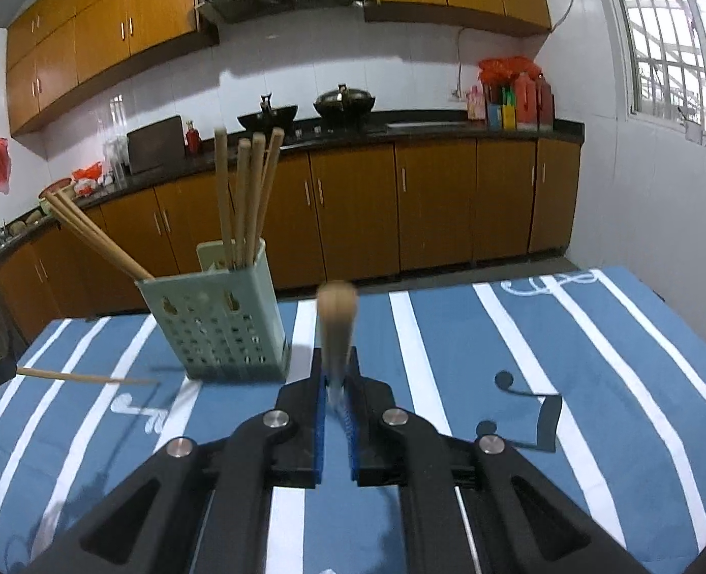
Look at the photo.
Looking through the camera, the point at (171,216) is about 130.4 centimetres away.
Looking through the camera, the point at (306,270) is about 157.4 centimetres away.
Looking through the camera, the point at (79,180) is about 142.0 centimetres away.
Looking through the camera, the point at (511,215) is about 152.7 centimetres away.
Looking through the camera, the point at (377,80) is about 158.8 centimetres away.
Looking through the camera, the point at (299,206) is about 138.4 centimetres away.
